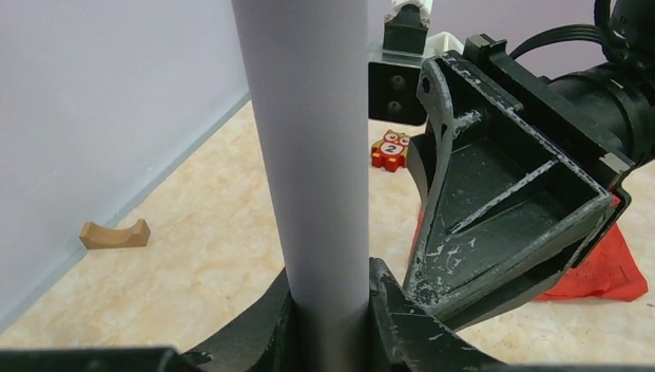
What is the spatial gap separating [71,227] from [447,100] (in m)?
0.54

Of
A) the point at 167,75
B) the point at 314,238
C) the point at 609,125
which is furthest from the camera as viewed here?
the point at 167,75

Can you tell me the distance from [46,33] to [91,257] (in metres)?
0.26

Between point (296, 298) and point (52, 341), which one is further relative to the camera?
point (52, 341)

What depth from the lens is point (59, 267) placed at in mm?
552

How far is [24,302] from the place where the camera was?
20.38 inches

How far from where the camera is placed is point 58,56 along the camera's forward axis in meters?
0.52

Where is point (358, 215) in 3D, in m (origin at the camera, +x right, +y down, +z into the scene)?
(0.006, 0.006, 0.088)

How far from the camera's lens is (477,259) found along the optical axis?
0.16 m

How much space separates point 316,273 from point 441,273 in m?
0.07

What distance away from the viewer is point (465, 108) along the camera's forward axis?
20.1cm

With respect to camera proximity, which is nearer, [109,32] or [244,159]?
[109,32]

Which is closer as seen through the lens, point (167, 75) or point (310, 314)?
point (310, 314)

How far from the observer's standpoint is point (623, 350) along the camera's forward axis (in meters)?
0.42

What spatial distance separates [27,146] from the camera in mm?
508

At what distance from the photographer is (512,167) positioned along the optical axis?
0.595 ft

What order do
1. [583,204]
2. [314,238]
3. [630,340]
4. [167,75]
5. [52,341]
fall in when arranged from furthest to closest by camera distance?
[167,75] → [52,341] → [630,340] → [583,204] → [314,238]

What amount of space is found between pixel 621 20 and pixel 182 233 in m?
0.51

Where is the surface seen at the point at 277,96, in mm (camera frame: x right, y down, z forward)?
(-7, -13, 70)

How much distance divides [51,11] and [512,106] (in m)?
0.51

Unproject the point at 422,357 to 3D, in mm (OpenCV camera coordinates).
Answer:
(15, 28, 71)

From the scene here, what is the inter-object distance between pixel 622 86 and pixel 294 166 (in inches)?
7.82

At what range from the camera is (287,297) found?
107 millimetres
